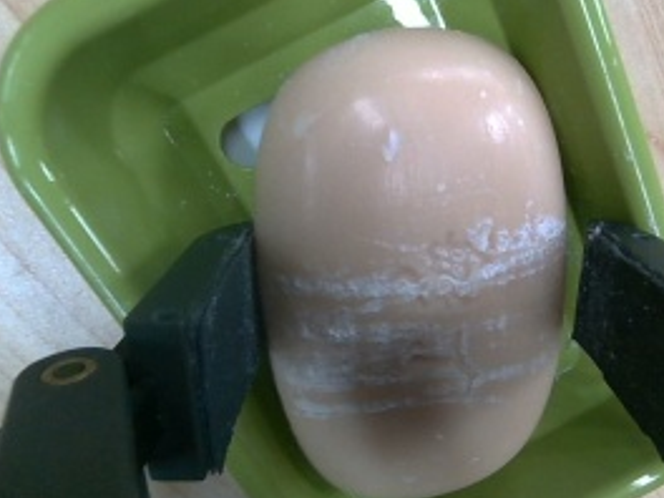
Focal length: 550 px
point (154,114) camera depth: 4.2 in.
point (76,81) camera distance: 3.4 in.
point (11,293) observed depth: 4.9 in.
depth of point (31,116): 3.1 in.
point (564,436) range from camera: 4.6 in.
